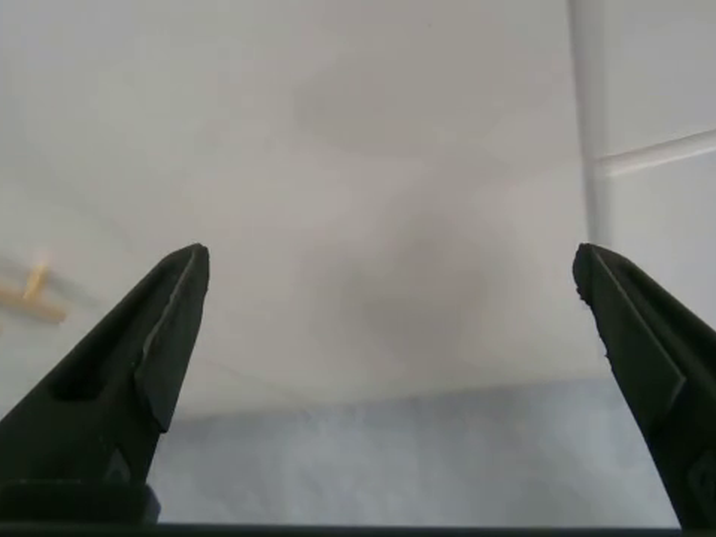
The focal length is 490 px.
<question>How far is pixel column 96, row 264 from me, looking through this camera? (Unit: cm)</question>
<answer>32 cm</answer>
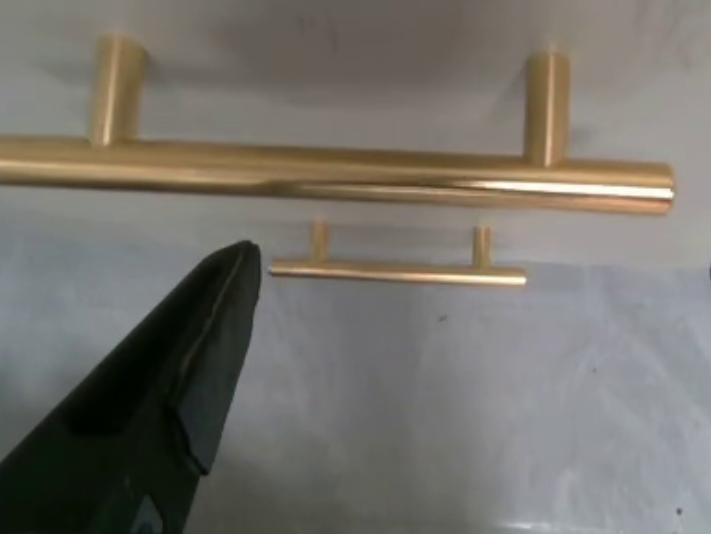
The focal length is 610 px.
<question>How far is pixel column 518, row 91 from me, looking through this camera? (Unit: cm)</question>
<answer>16 cm</answer>
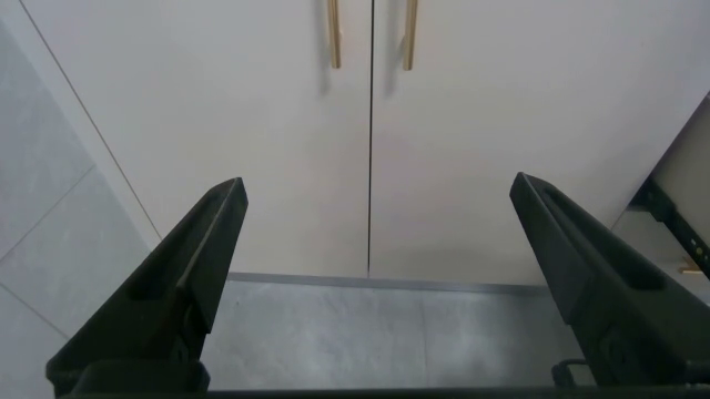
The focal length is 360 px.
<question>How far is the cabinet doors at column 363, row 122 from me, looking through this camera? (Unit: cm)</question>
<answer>46 cm</answer>
